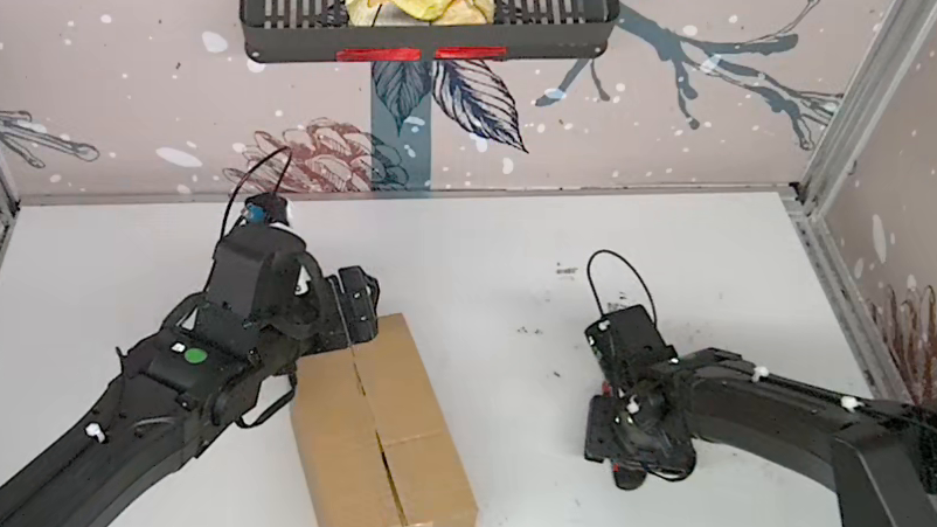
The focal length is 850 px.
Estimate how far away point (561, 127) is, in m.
1.205
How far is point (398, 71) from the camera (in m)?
1.136
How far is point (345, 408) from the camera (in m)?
0.840
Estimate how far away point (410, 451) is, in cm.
80.0
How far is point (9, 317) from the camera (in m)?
1.126
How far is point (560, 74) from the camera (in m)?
1.153
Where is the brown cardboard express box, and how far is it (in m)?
(396, 500), 0.763 m
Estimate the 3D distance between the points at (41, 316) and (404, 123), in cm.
55.6
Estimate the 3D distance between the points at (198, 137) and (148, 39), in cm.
16.7
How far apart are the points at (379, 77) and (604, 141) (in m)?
0.343
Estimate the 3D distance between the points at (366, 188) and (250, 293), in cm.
67.8
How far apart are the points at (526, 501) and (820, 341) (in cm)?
45.8
